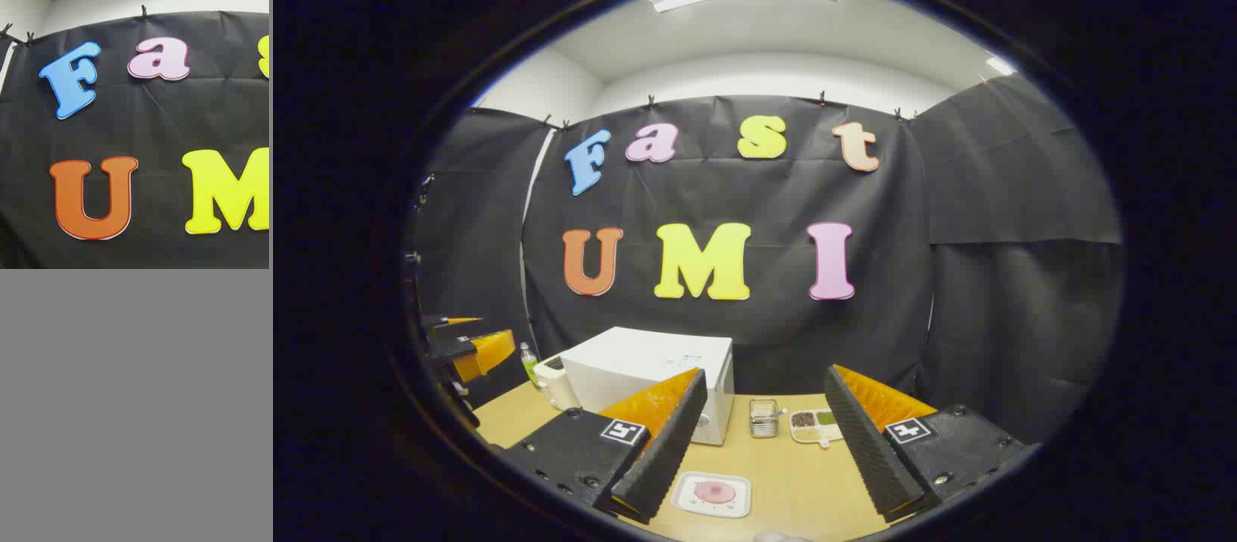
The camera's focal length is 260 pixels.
1. So how far away from us is the point at (154,143) in this picture?
(A) 82 cm (B) 175 cm
A
2. Depth of the point at (192,260) from the viewer?
(A) 33 cm (B) 16 cm (C) 133 cm (D) 66 cm
D
3. What depth would a depth sensor at the camera report for the point at (237,221)?
(A) 11 cm (B) 37 cm (C) 20 cm (D) 67 cm
D
4. Given the point at (66,161) and the point at (58,26), return the one closer to the camera.
(A) the point at (58,26) (B) the point at (66,161)
B
5. What's the camera depth reading for the point at (257,69)?
(A) 48 cm (B) 144 cm (C) 83 cm
C
